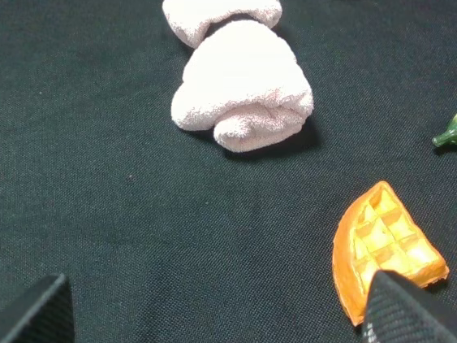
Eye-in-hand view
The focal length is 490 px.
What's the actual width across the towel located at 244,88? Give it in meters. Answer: The physical width of the towel located at 244,88 comes out to 0.11 meters.
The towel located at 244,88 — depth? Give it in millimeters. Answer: The range from the camera to the towel located at 244,88 is 361 millimeters.
